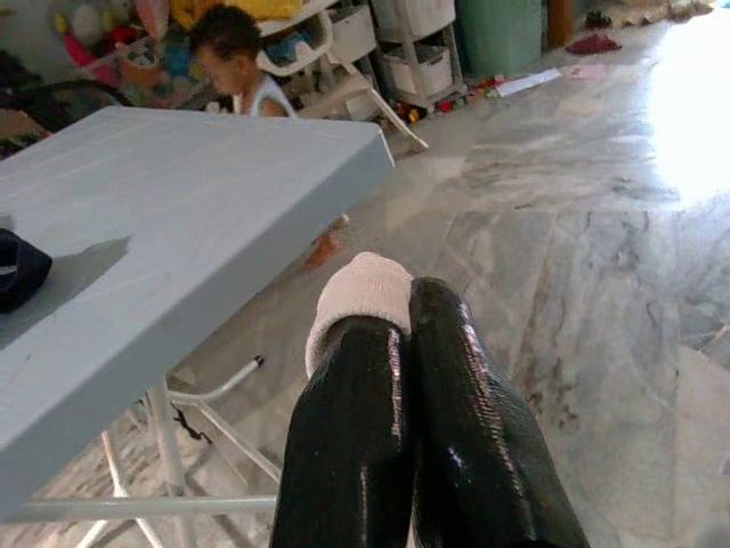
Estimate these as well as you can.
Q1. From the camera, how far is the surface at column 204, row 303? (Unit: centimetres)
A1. In this image, the depth of the surface at column 204, row 303 is roughly 35.9 centimetres.

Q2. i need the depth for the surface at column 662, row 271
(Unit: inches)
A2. The distance from the camera to the surface at column 662, row 271 is 41.9 inches.

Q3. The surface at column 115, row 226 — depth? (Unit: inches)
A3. Looking through the camera, the surface at column 115, row 226 is about 18.4 inches away.

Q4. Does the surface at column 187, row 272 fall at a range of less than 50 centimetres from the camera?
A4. yes

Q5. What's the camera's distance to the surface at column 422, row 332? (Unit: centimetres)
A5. The surface at column 422, row 332 sits 7.4 centimetres from the camera.

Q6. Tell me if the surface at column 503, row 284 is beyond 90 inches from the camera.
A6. no

